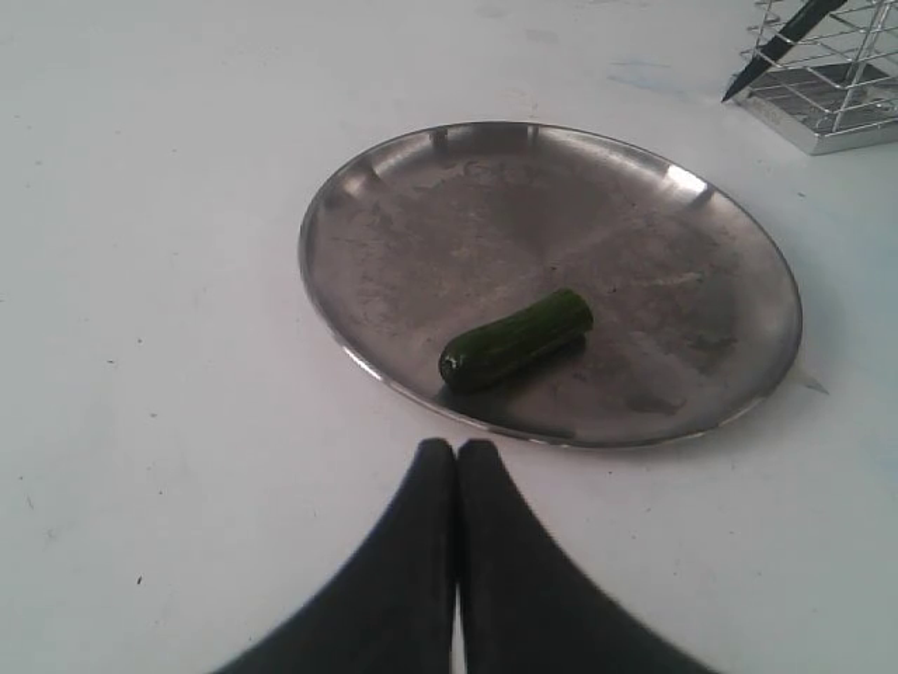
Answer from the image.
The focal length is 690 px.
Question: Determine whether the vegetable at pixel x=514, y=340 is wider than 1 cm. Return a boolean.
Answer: true

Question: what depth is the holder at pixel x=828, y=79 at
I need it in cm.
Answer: about 59.3 cm

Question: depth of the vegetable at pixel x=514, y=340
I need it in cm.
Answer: about 31.3 cm

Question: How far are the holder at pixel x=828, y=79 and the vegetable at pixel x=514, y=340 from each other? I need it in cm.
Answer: about 45.5 cm

